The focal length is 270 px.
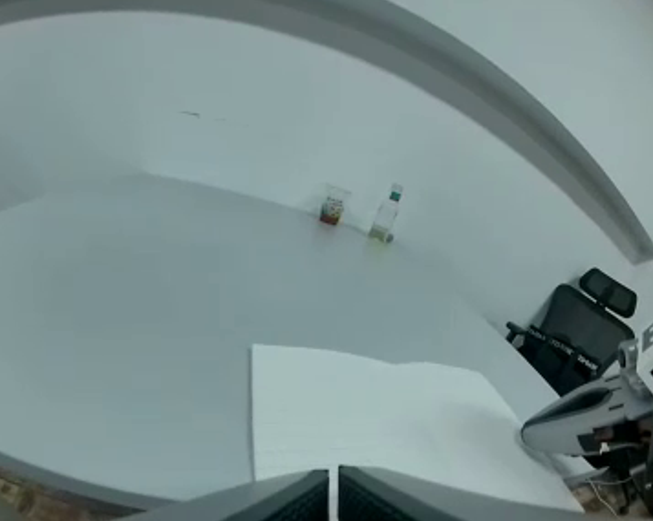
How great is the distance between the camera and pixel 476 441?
19.6cm

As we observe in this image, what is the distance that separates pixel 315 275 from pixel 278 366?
0.811ft

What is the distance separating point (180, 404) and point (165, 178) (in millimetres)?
942

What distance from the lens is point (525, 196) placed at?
1.111 meters

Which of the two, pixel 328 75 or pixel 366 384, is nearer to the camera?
pixel 366 384

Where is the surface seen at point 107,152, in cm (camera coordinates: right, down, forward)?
(-77.3, -42.7, 86.5)

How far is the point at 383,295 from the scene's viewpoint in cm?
47.7

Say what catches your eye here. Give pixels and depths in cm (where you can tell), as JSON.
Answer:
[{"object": "open notebook", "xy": [383, 412], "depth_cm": 20.4}, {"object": "pale worktop", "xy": [64, 329]}]

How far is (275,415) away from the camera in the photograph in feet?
0.558

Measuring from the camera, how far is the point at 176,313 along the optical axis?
0.246 meters

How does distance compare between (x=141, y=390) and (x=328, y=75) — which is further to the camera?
(x=328, y=75)

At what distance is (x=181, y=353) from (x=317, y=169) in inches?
35.20

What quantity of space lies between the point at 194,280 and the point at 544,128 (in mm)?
1395

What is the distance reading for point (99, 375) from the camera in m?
0.151

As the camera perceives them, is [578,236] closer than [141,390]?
No

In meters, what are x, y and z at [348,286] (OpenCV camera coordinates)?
(0.036, 0.042, 0.458)

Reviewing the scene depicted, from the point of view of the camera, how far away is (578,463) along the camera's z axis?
0.193 metres

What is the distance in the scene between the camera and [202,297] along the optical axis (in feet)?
0.947
